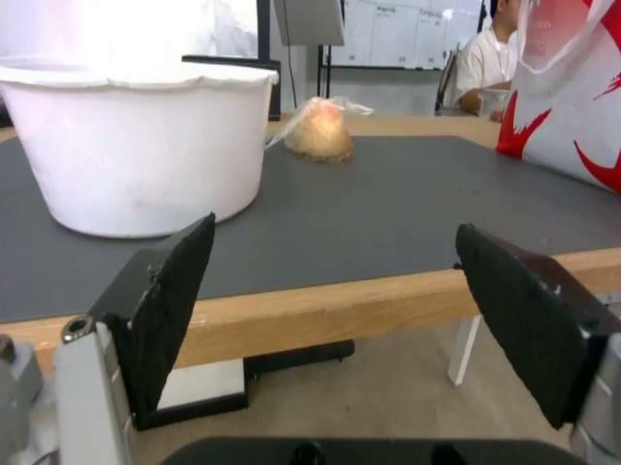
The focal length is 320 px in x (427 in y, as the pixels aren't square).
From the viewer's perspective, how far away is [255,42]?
69.0 cm

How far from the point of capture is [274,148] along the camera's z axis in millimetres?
501

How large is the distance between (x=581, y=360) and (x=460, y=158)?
1.671ft

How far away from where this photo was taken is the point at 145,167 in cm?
23.7

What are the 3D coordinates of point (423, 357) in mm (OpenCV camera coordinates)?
(489, 402, 1345)

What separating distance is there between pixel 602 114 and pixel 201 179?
19.06 inches

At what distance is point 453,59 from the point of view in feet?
7.122

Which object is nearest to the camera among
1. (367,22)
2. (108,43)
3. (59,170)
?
(59,170)

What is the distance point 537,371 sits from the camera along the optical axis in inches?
3.39

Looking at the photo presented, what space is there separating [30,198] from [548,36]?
0.635 metres

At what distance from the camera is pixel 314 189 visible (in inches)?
14.79

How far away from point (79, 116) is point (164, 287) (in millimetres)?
187

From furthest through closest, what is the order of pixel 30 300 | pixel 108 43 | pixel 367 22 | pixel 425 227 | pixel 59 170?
pixel 367 22, pixel 108 43, pixel 425 227, pixel 59 170, pixel 30 300

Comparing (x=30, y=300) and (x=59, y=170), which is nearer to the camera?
(x=30, y=300)

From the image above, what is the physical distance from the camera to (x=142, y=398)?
0.267 ft

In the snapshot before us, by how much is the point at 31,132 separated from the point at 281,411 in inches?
40.56

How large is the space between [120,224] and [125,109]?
7.6cm

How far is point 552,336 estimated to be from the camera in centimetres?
8.0

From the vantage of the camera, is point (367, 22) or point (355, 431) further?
point (367, 22)

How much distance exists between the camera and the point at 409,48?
2.943 m

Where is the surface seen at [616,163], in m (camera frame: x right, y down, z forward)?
(0.390, -0.066, 0.396)

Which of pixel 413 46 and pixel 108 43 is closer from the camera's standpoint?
pixel 108 43

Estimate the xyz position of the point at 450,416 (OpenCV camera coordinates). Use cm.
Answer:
(51.3, 50.4, 113.5)
